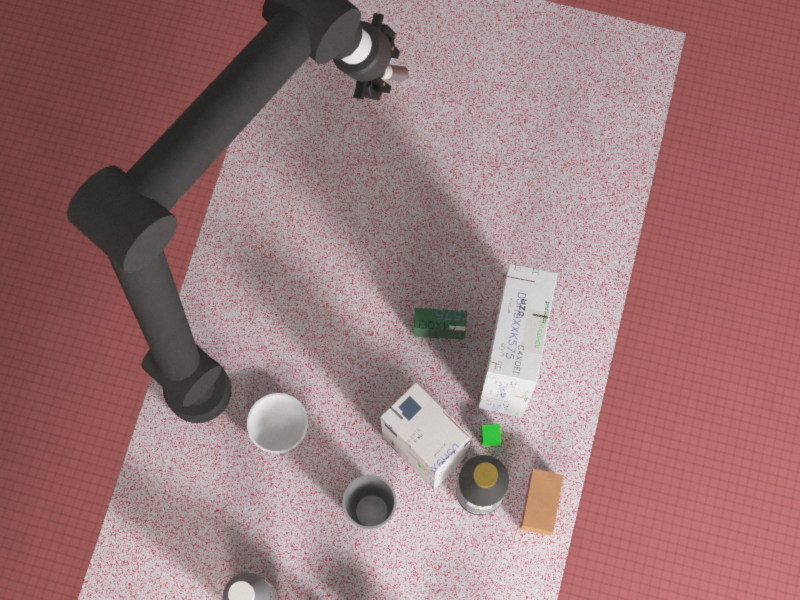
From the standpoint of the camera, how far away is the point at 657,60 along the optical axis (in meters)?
1.900

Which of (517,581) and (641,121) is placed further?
(641,121)

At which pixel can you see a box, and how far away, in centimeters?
[518, 340], 155.8 centimeters

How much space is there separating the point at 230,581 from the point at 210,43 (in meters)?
1.621

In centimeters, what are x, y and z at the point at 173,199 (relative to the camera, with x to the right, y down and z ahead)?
(-21.3, -9.4, 119.0)

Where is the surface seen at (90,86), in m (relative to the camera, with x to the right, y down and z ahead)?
(-0.696, -0.480, 2.846)

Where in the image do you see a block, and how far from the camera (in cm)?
(541,502), 166.6 cm

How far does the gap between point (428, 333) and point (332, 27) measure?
1.976 feet

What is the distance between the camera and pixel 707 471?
2.584 meters

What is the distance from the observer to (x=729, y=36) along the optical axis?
112.89 inches

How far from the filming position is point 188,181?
1.197 m

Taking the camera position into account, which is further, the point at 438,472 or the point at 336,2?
the point at 438,472

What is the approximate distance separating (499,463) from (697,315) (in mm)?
1189

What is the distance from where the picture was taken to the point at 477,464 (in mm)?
1602

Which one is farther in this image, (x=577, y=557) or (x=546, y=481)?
(x=577, y=557)

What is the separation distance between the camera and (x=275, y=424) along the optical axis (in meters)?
1.742

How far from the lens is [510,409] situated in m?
1.714

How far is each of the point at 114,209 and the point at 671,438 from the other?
5.609 feet

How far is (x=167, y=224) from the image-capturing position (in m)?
1.174
